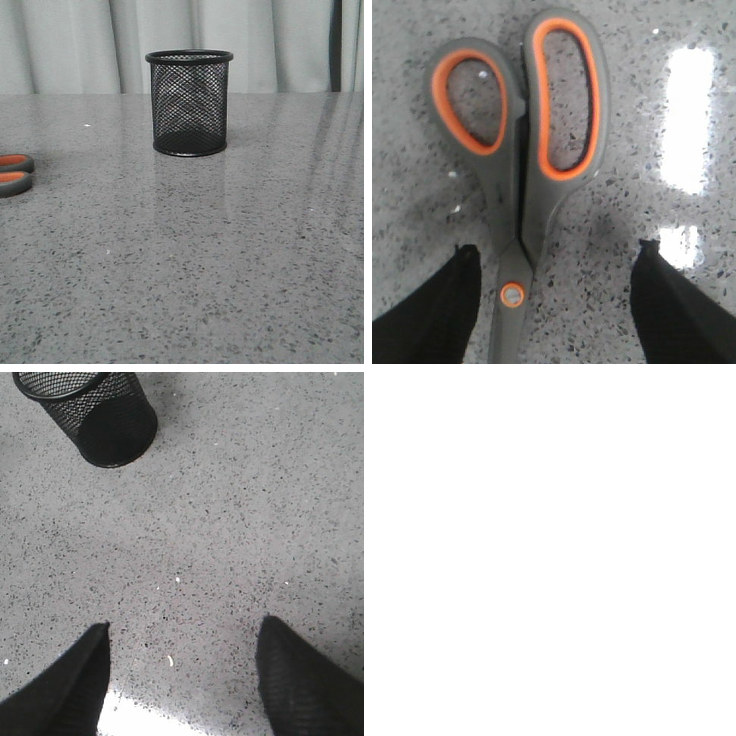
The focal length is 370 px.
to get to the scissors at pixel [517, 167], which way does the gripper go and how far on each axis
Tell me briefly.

1.7 centimeters left, 1.5 centimeters up and 5.4 centimeters forward, gripper frame.

